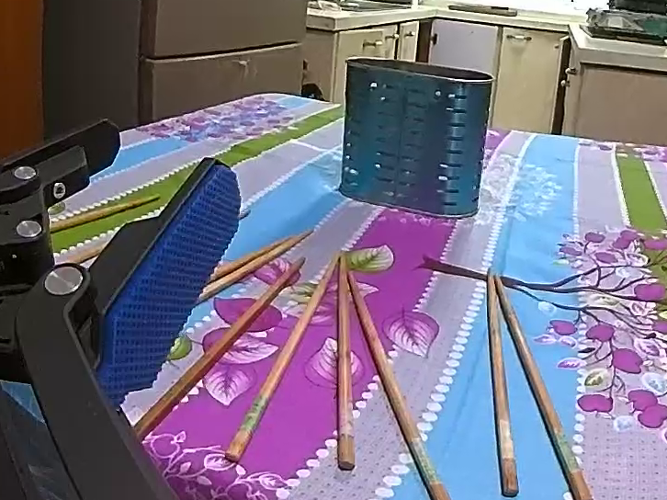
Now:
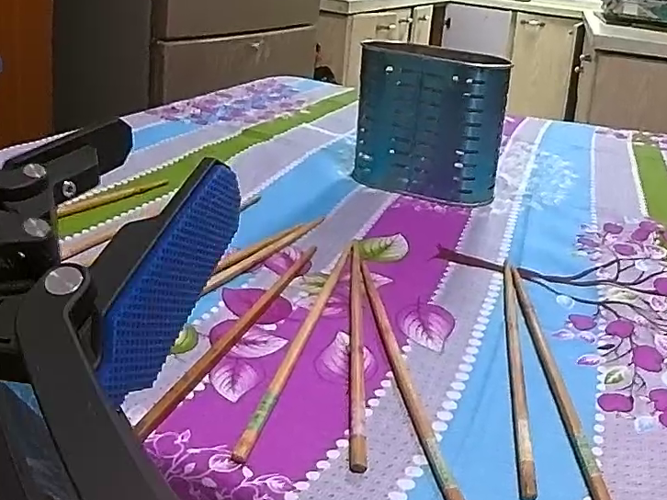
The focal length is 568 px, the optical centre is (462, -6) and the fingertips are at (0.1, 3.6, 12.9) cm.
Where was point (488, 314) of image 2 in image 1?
[471, 321]
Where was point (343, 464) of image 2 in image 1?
[331, 463]
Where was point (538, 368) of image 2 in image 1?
[520, 371]
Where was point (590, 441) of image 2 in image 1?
[570, 440]
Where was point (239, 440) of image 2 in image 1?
[233, 441]
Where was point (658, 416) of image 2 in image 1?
[637, 416]
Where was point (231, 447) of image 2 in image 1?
[225, 447]
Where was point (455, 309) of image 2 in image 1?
[439, 316]
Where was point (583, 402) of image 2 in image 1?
[564, 403]
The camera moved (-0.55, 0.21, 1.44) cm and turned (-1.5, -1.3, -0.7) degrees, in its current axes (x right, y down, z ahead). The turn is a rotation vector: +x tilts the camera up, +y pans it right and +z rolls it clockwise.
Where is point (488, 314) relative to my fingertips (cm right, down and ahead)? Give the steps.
Same point in image 1: (471, 321)
Lens distortion: too large to triangulate
Estimated depth ≈ 32.9 cm
Right of the camera ≈ 1.7 cm
Down from the camera ≈ 20.9 cm
From the fingertips = (right, down, depth) - fingertips = (1.7, 20.9, 32.9) - (0.1, 3.6, 12.9) = (1.6, 17.3, 20.0) cm
Between the fingers? no
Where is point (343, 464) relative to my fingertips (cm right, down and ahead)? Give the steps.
Same point in image 1: (331, 463)
Lens distortion: significant, but it mostly cancels in the depth
Corrected for the turn = (331, 463) rotated by (1.5, 1.3, 0.7) degrees = (342, 435)
Shift in y = 435 - 464 = -29 px
Pixels from centre = 435 - (-6) = 441 px
Depth = (focal length · move down - pixels from centre · move ahead) / shift = (568 · 0.21 - 441 · 1.44) / (-29) = (119.28 - 635.04) / (-29) = -515.76 / (-29) = 17.8 cm
Right of the camera ≈ -5.2 cm
Down from the camera ≈ 20.3 cm
From the fingertips = (right, down, depth) - fingertips = (-5.2, 20.3, 17.8) - (0.1, 3.6, 12.9) = (-5.3, 16.7, 4.9) cm
Between the fingers? no
